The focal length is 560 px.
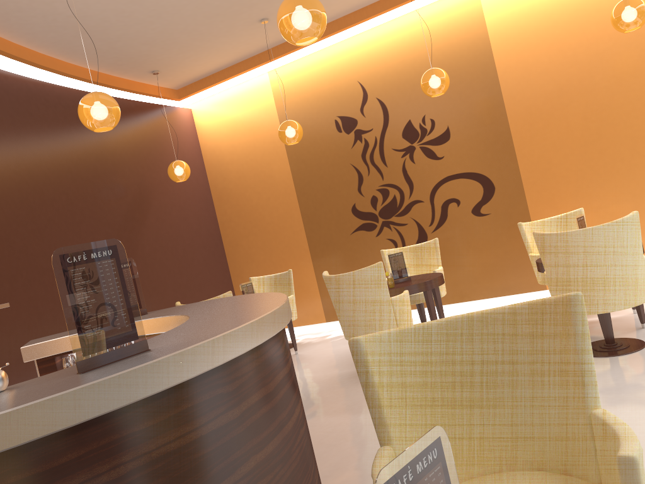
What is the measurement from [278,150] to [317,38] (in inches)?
192

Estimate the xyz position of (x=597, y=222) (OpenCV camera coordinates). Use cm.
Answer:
(316, -23, 641)

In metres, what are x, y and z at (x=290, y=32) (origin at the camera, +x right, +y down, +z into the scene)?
(-0.19, -1.21, 3.24)

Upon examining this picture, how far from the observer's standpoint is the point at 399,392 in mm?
1821

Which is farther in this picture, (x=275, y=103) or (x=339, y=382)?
(x=275, y=103)

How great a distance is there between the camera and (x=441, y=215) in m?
7.24

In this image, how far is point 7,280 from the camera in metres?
5.24

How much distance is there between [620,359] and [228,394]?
126 inches

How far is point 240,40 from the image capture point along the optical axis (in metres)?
7.09

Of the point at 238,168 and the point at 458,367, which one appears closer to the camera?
the point at 458,367

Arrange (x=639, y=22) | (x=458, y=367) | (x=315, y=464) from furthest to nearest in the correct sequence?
1. (x=639, y=22)
2. (x=315, y=464)
3. (x=458, y=367)

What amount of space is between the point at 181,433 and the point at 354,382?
3.39 metres

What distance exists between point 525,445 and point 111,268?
151 cm

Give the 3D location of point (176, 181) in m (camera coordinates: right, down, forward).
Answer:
(-1.97, -0.81, 7.54)

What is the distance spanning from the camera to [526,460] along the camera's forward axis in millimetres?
1821

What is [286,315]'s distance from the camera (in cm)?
255

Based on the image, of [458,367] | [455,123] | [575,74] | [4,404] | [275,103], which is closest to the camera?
[4,404]

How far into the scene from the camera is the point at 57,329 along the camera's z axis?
5746 mm

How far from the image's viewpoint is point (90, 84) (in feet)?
23.1

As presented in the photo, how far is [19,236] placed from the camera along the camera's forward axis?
553 cm

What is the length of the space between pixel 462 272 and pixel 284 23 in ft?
15.6

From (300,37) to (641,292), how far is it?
2.99 meters

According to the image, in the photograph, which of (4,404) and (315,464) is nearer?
(4,404)
